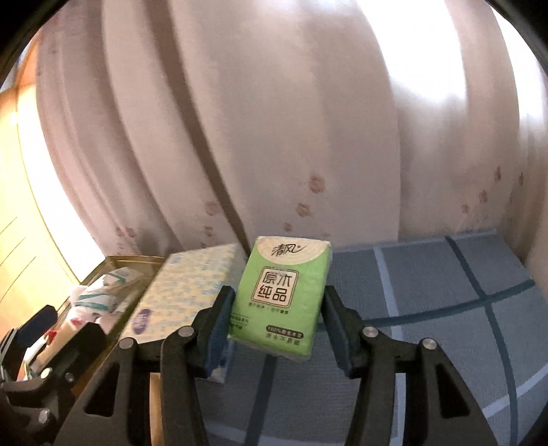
From where this photo was taken, how far away is pixel <384, 345>? (Unit: centimeters) Tell me briefly.
Answer:
Around 6.5 cm.
nearer the camera? pixel <321, 409> or pixel <234, 270>
Tell me briefly.
Answer:
pixel <321, 409>
i need the depth for pixel <375, 282>
(Unit: centimeters) Tell me briefly.
Answer:
Roughly 19.1 cm.
Give an estimate of the distance between pixel <234, 270> and pixel <260, 124>. (Unit: centimeters) Answer in a sentence.
Answer:
I get 13.8 cm.
Tell me how far into the scene pixel <408, 148> sits, measured from the camera. (Unit: centimeters) Tell me briefly.
Answer:
Roughly 16.2 cm from the viewpoint.
Pixel <375, 282> is how far from pixel <384, 345>? (Unit: centimeters) Tell me briefly.
Answer:
Straight line: 13.9 cm.
From the camera's point of view, which is nearer: pixel <293, 241> or pixel <260, 124>? Tell me briefly.
Answer:
pixel <293, 241>
